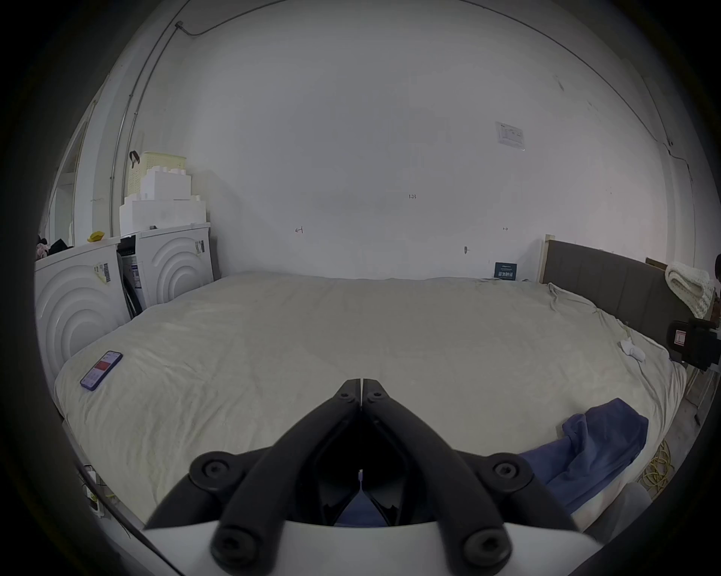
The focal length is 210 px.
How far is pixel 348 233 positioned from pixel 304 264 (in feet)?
1.038

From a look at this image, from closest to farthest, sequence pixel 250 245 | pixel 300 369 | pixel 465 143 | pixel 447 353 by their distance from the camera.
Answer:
pixel 300 369, pixel 447 353, pixel 465 143, pixel 250 245

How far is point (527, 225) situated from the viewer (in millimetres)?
1058

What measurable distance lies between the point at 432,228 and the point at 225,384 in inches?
45.60

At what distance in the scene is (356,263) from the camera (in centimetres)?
120.7

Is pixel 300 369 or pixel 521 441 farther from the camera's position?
pixel 300 369

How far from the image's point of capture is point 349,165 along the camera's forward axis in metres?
1.049

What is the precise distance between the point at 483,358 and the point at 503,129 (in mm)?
1392

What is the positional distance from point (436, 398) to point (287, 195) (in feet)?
3.985

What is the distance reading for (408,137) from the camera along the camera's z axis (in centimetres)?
97.7

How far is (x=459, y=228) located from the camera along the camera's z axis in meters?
1.110

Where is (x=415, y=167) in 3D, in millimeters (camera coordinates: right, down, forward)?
(298, -674, 1028)

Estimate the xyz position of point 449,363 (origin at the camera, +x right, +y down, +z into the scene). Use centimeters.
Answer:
(19.5, 16.5, 42.8)

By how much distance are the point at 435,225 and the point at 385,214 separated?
0.293 meters

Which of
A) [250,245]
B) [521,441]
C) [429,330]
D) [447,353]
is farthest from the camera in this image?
[250,245]

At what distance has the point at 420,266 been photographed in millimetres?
1188

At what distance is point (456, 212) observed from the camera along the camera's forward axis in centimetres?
108.6

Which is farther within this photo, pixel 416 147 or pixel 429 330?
pixel 416 147

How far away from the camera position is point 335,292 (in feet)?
2.928

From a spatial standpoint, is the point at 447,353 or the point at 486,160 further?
the point at 486,160

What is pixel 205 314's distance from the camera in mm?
596

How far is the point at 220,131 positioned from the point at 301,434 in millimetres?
1736

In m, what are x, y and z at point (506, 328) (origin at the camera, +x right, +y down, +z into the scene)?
(0.459, 0.124, 0.563)
